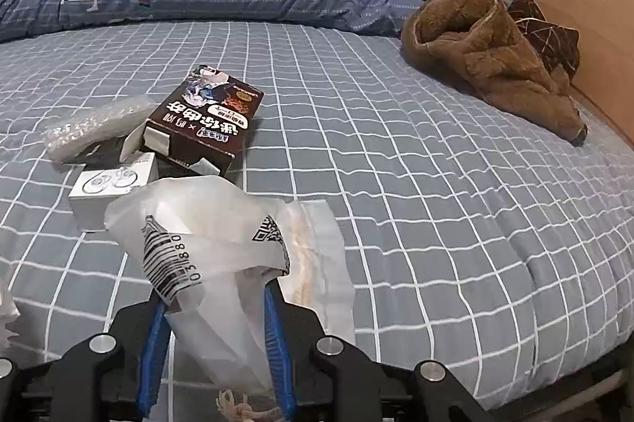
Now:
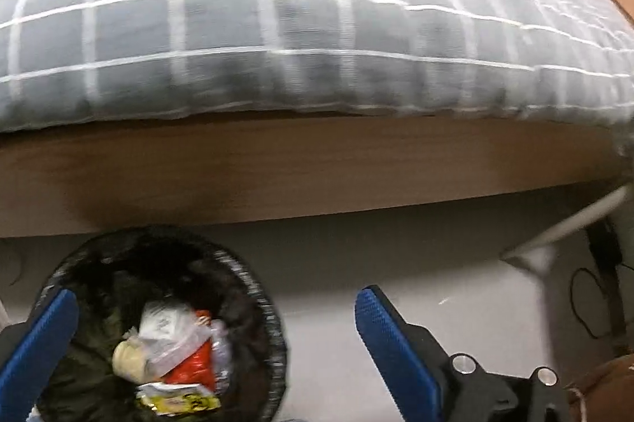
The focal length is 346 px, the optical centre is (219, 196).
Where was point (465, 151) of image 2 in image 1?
hidden
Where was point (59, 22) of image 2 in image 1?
hidden
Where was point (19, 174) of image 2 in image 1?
hidden
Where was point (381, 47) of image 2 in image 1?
hidden
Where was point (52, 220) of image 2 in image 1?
out of view
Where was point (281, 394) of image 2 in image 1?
out of view
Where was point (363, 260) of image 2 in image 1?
out of view
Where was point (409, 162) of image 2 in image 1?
out of view
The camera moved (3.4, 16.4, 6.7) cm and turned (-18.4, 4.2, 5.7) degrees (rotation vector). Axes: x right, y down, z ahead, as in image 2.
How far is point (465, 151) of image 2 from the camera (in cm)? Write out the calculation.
Same point in image 1: hidden, so can't triangulate
Depth by eye ≈ 28.3 cm
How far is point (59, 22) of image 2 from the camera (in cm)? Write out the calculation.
Same point in image 1: hidden, so can't triangulate
Depth by eye ≈ 16.4 cm
